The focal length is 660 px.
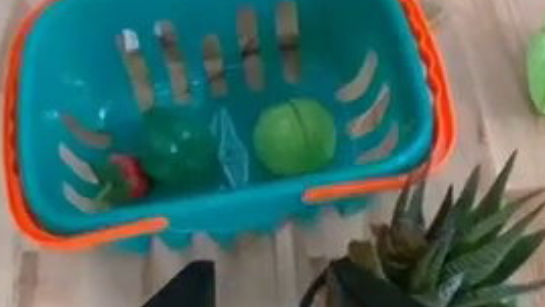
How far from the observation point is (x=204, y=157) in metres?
0.404

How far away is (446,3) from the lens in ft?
1.599

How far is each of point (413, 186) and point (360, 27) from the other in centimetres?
12.8

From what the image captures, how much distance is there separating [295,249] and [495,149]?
0.467ft

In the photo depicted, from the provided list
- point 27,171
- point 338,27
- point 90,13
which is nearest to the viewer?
point 27,171

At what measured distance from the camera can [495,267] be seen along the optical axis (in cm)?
29.8

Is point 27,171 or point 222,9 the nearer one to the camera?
point 27,171

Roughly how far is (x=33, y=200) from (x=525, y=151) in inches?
11.81

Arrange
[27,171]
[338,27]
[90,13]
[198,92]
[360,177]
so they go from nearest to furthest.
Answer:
1. [360,177]
2. [27,171]
3. [90,13]
4. [338,27]
5. [198,92]

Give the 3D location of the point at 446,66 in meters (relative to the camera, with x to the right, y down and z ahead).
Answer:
(0.117, -0.059, 0.463)

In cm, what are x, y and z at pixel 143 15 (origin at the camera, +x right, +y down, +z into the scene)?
(-8.1, -8.6, 40.8)

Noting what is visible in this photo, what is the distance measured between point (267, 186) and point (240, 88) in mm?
161

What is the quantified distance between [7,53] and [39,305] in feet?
0.670

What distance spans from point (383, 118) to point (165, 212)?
16.1 cm

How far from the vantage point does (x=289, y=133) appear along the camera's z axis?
0.396 metres

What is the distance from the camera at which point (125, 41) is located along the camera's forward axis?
1.388 ft

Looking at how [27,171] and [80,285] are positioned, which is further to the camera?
[80,285]

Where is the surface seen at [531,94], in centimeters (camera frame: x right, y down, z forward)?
(16.1, -3.7, 43.0)

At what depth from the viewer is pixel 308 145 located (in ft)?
1.305

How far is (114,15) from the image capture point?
402 millimetres

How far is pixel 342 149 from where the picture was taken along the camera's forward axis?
42.8 centimetres

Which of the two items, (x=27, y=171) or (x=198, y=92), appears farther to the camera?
(x=198, y=92)

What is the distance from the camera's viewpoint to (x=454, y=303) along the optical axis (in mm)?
297
